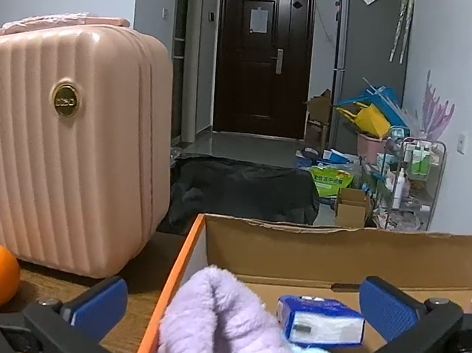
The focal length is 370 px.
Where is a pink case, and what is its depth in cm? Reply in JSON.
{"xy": [41, 157], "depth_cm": 28.0}
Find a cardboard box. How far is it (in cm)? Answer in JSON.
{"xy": [344, 250], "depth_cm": 34.1}
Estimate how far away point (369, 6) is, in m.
2.418
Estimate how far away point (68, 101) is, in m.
0.259
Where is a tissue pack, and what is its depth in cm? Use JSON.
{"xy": [320, 318], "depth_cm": 23.0}
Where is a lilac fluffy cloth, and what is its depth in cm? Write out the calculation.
Position in the image: (222, 328)
Endpoints: (159, 329), (277, 320)
Size in pixels = √((277 − 159)² + (329 − 320)²) = 118 px
Actual size ≈ 6.0 cm
Depth = focal length × actual size ÷ size in pixels = 370 × 6.0 ÷ 118 = 18.8 cm
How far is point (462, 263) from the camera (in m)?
0.338
